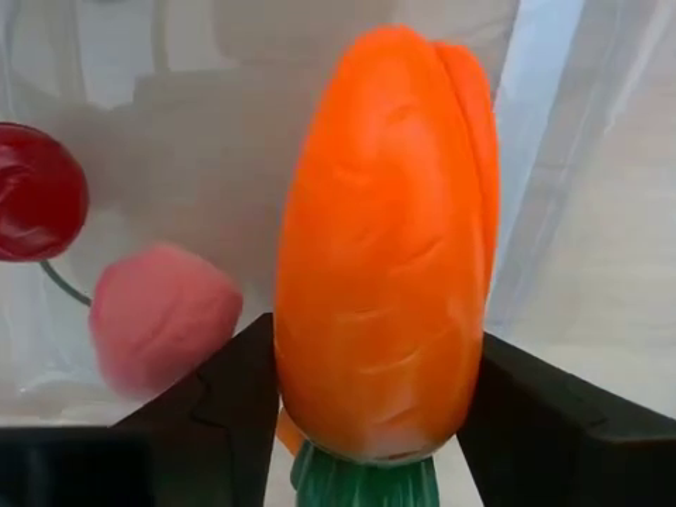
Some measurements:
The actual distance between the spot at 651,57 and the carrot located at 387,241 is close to 2.9 inches.
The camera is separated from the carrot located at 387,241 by 2.7 inches.
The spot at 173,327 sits 3.3 inches from the camera.
